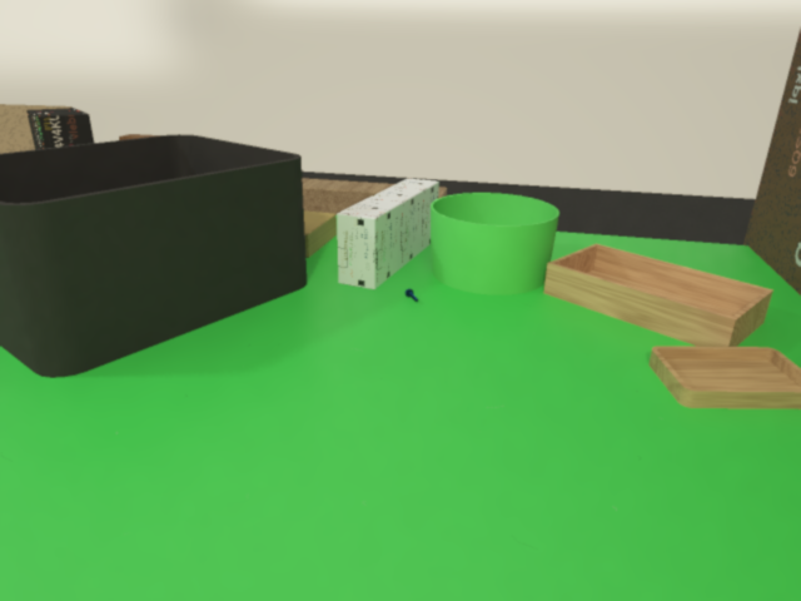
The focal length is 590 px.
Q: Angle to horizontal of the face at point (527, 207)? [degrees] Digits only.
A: 89
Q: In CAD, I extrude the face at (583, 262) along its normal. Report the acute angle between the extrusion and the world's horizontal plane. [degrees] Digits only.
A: 0
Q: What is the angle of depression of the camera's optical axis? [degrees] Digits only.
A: 24
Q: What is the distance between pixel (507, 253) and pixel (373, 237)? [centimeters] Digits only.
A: 10.6
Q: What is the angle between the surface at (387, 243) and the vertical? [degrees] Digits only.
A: 0
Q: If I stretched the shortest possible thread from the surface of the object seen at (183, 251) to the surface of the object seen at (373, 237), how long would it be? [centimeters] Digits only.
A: 2.6
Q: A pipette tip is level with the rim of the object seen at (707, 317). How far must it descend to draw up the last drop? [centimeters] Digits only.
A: 2.3
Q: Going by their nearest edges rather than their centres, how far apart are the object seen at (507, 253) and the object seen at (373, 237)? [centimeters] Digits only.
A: 2.1
